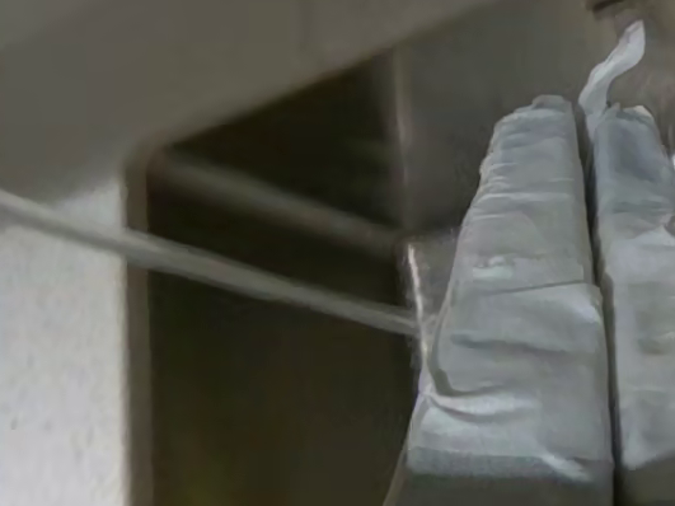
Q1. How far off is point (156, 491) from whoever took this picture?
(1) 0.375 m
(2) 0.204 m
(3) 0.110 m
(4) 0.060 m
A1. (1) 0.375 m

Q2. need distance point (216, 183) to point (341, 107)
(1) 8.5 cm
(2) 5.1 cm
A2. (1) 8.5 cm

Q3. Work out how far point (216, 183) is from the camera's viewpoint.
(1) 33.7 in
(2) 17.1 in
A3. (2) 17.1 in

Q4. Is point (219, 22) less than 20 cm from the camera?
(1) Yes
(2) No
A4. (2) No

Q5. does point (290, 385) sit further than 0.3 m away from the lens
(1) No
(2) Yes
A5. (2) Yes

